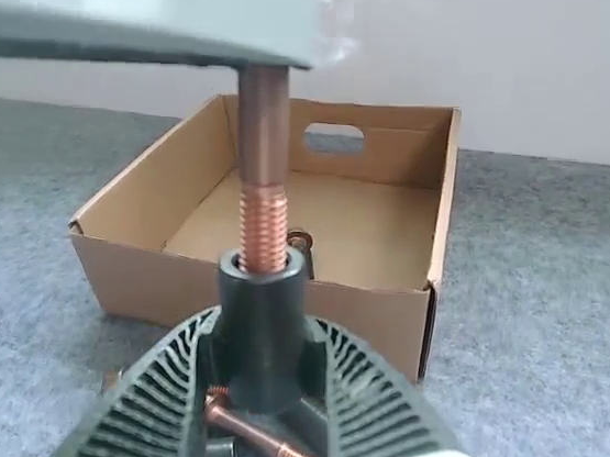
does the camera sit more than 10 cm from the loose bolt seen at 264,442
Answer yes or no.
Yes.
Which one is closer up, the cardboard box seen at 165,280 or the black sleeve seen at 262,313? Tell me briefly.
That would be the black sleeve.
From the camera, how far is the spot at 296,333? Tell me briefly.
Depth: 10.7 cm.
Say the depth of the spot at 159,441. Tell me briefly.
8.3 cm, roughly.
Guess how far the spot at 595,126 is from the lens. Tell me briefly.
It's roughly 38.1 cm from the lens.
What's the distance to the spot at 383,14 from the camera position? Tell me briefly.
That's 38.5 cm.
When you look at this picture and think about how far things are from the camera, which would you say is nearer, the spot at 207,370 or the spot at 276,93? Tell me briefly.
The spot at 276,93.
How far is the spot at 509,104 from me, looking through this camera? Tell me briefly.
39.2 cm.
